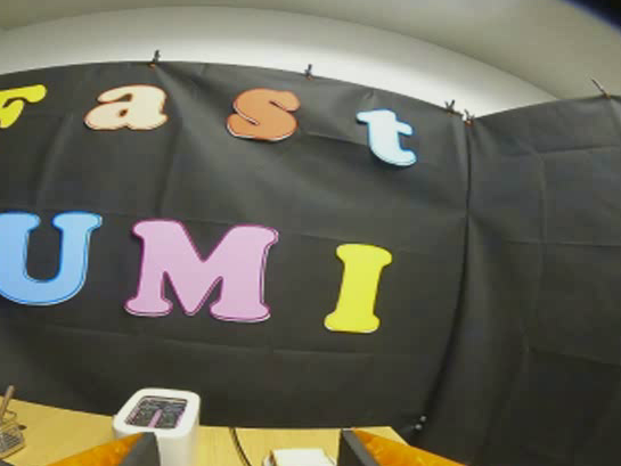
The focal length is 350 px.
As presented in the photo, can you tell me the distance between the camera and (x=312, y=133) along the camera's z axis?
0.937 m

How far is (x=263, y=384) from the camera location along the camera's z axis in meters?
0.796

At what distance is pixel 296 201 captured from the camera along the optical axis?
891mm

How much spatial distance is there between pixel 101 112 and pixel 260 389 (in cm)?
100.1

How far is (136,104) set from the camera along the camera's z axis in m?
0.833

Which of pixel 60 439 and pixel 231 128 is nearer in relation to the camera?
pixel 60 439

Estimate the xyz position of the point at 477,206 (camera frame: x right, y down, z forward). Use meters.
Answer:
(0.545, -0.133, 1.009)

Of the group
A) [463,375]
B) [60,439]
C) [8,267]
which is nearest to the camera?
[60,439]

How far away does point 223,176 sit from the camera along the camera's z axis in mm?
853

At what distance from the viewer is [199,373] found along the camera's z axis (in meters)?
0.760

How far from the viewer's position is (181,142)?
0.840 m

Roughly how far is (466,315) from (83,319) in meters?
1.071

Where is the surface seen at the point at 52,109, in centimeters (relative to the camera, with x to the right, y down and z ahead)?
(-72.9, -51.6, 76.0)

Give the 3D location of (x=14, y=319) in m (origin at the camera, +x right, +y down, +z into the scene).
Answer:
(-0.792, 0.208, 0.641)

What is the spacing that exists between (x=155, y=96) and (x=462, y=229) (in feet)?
3.326

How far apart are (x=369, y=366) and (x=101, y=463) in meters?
0.898

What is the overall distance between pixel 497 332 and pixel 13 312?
1.378 metres

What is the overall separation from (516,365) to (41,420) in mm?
1263

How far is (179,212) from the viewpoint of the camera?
0.813 m

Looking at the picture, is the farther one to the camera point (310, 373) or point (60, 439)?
point (310, 373)

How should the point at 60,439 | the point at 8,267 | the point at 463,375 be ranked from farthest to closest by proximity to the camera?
1. the point at 463,375
2. the point at 8,267
3. the point at 60,439

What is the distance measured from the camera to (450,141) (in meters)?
1.069
